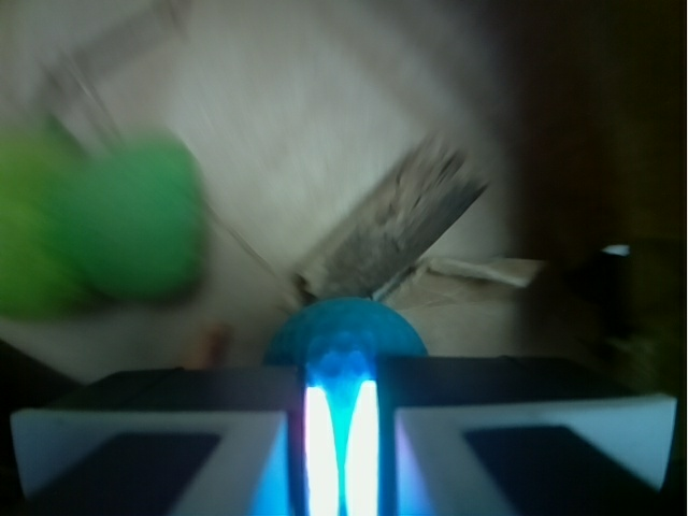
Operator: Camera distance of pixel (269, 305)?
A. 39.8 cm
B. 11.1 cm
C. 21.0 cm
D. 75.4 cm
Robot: B
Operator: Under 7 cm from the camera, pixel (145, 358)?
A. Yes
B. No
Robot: B
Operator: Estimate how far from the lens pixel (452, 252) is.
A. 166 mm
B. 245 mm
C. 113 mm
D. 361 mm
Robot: C
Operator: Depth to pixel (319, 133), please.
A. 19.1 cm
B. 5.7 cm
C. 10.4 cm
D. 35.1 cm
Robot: C
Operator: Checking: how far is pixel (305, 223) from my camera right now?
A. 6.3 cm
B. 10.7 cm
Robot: B
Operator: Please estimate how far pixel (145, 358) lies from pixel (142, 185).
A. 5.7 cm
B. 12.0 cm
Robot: A
